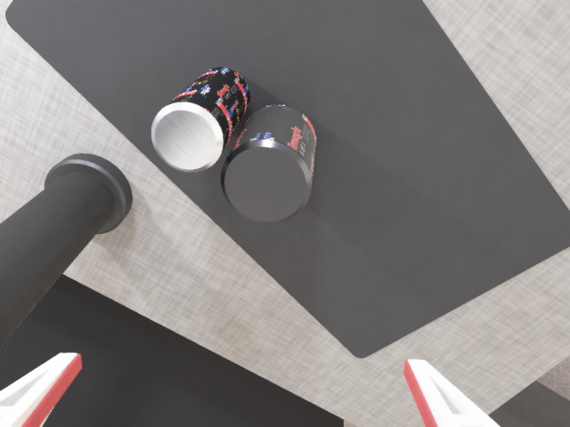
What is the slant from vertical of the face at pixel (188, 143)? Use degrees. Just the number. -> 90
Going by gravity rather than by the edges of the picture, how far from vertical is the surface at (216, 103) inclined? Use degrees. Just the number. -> 0
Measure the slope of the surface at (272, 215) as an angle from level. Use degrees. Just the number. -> 1
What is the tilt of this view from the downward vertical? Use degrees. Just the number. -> 29
